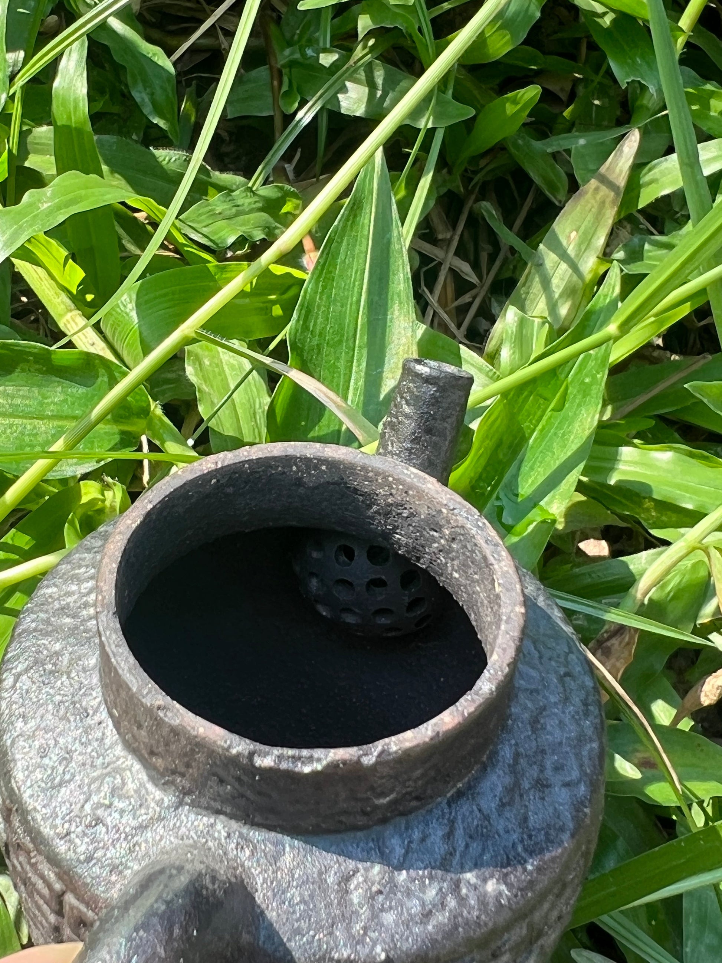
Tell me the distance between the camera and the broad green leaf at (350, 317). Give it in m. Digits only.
0.240
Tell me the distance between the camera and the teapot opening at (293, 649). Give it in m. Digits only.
0.220
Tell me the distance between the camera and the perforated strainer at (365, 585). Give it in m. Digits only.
0.197
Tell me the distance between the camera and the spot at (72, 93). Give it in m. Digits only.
0.251
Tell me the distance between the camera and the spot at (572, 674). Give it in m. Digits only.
0.180
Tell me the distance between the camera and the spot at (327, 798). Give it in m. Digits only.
0.152
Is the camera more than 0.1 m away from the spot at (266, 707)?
yes
